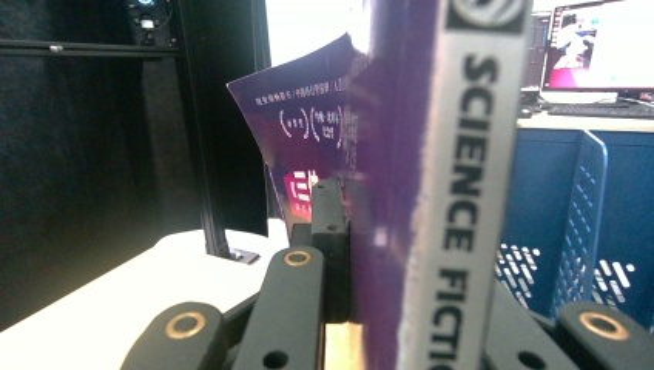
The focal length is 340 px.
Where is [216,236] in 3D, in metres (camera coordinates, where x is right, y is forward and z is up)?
(-0.555, 1.698, -0.264)

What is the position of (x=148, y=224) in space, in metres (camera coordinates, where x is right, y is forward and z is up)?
(-0.795, 1.496, -0.178)

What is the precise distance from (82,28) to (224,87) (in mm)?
535

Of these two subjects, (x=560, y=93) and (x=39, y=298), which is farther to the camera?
(x=560, y=93)

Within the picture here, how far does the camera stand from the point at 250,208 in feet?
5.478

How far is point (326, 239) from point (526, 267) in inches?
15.14

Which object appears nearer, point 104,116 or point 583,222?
point 583,222

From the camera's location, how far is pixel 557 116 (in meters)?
1.404

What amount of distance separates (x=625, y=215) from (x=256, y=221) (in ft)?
4.958

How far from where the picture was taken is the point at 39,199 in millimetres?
1087

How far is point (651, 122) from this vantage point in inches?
48.55

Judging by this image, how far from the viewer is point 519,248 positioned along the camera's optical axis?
37.8cm

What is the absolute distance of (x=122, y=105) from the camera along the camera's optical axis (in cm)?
132.4

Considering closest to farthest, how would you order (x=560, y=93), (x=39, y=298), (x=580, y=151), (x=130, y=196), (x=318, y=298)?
(x=318, y=298)
(x=580, y=151)
(x=39, y=298)
(x=130, y=196)
(x=560, y=93)

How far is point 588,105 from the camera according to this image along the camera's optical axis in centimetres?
147.0

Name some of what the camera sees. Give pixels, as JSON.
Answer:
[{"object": "book", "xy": [454, 154]}]

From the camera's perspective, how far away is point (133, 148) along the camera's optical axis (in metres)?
1.382

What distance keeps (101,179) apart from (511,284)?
4.569 feet
